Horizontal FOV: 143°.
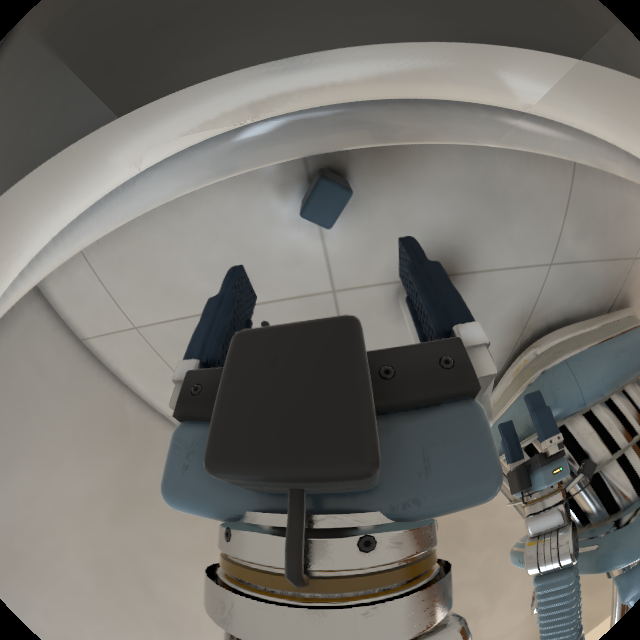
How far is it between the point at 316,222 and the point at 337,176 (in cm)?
4.6

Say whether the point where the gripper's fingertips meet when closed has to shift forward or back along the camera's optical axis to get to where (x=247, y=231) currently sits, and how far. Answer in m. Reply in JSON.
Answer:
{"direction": "forward", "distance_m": 0.085}

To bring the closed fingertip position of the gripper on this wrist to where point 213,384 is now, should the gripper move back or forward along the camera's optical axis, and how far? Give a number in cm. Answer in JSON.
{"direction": "back", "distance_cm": 7.8}

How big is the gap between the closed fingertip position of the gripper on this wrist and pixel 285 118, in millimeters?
96

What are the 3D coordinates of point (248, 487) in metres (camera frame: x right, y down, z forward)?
(-0.015, 0.034, 0.043)

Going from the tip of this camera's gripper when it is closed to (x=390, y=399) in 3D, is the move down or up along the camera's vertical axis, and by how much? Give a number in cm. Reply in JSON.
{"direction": "down", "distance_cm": 5.3}

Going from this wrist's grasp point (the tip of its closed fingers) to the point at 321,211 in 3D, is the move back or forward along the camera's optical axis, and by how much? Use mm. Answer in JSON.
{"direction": "forward", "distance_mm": 34}

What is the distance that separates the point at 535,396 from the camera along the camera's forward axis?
0.827ft

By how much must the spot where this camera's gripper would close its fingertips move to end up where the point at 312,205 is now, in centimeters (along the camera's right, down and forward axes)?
(-0.7, -5.7, 3.0)

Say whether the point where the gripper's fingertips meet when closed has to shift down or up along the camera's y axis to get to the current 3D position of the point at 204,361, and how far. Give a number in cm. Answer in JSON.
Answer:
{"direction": "down", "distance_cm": 5.0}

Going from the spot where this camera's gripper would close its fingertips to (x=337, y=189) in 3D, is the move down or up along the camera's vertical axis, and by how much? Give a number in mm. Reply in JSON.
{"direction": "up", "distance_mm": 66}

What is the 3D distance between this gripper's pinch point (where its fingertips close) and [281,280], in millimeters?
137

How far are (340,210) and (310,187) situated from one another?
35 millimetres

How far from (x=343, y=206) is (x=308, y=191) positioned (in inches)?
1.37

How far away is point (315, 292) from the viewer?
0.297 metres

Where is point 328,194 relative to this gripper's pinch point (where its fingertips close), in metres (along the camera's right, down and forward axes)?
(0.005, -0.063, 0.024)

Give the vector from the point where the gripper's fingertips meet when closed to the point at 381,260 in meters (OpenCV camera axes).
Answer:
(0.065, -0.032, 0.111)

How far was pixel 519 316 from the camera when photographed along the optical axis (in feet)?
1.075

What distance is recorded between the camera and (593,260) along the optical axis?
23.8cm

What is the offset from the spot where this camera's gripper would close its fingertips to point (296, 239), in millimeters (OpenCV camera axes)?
(-25, -49, 94)
